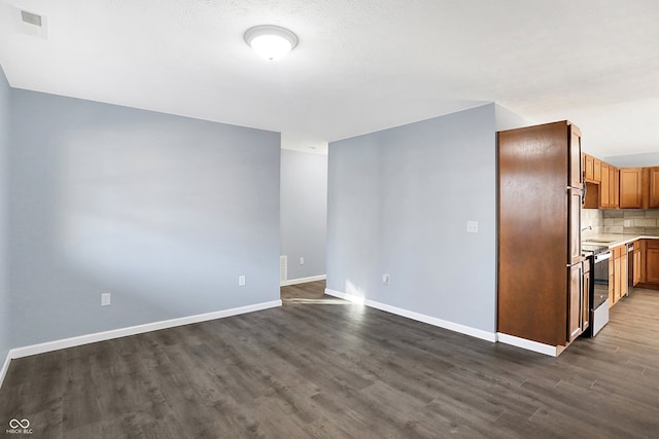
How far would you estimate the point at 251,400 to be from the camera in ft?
7.88

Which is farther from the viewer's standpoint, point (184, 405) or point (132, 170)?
point (132, 170)

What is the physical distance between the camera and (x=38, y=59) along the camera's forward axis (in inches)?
100

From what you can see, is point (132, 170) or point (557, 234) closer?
point (557, 234)

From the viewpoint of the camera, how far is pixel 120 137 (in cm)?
363

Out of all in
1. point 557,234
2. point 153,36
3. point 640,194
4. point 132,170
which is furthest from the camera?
point 640,194

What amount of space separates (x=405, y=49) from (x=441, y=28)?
0.32 meters

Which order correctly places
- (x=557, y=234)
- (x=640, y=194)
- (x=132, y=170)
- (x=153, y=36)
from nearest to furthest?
(x=153, y=36) → (x=557, y=234) → (x=132, y=170) → (x=640, y=194)

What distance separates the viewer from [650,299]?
510 cm

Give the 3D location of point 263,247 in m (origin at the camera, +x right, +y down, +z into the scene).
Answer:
(-0.94, 0.39, 4.73)

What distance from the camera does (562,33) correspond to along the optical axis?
2125 millimetres

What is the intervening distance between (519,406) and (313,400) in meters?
1.43

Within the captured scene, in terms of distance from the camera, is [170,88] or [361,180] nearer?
[170,88]

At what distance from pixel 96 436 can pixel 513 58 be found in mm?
3755

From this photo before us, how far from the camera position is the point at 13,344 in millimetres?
3061

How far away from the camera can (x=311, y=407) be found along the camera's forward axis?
2.31m

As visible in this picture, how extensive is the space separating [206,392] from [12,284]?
85.7 inches

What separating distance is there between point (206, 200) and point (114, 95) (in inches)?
57.6

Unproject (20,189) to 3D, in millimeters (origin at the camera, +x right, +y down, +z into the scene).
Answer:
(-2879, -278, 3111)

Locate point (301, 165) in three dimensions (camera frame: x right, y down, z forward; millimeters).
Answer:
(-530, -1022, 6262)

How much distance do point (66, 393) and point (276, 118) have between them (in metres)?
3.28

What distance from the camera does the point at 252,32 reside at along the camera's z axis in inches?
83.3

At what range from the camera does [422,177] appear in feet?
13.6
